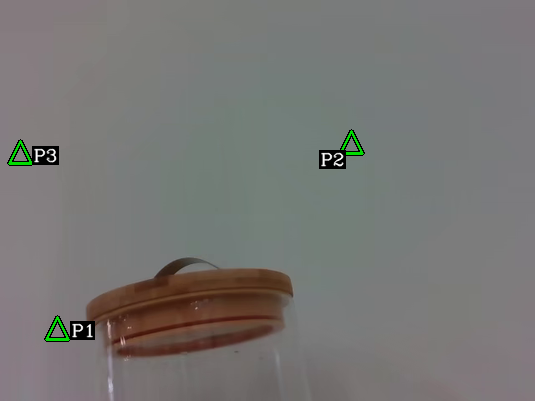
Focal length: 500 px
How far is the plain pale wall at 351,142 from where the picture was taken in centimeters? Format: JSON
{"estimate_cm": 48.0}

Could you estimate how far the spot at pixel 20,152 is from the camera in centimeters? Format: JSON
{"estimate_cm": 58.7}

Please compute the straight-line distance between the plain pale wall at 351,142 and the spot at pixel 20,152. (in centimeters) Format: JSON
{"estimate_cm": 37.9}

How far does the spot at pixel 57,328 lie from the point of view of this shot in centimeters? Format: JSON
{"estimate_cm": 54.8}

